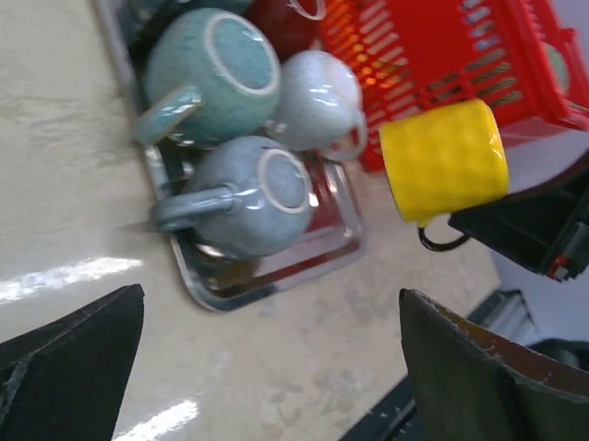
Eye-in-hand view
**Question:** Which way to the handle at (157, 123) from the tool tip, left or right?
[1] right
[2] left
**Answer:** [2]

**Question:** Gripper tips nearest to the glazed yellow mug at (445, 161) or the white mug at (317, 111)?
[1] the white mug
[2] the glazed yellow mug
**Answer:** [2]

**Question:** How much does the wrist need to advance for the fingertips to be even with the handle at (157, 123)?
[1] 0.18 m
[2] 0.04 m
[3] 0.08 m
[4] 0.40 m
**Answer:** [1]

